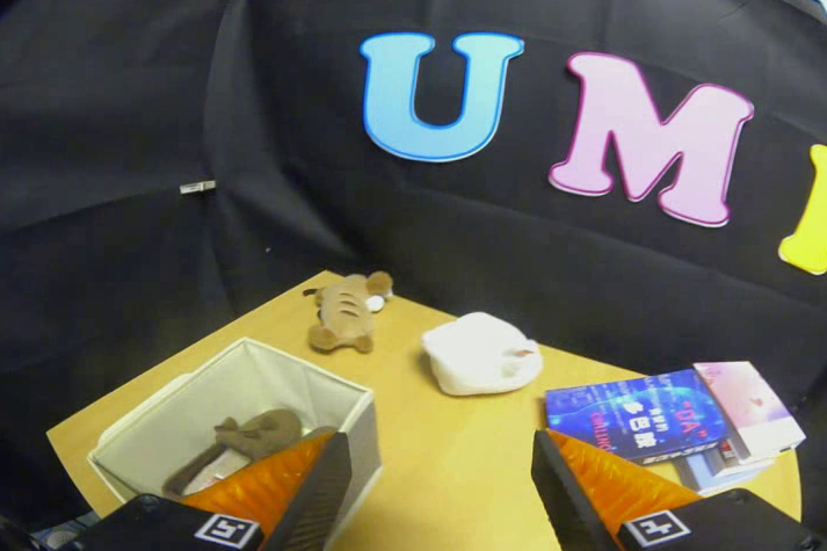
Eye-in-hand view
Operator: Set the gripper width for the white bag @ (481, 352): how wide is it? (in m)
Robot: 0.156 meters
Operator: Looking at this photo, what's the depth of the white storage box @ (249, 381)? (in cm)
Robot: 43.6 centimeters
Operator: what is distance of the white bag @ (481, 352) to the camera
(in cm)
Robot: 55.6 centimeters
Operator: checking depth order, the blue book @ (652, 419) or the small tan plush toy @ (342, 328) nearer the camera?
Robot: The blue book
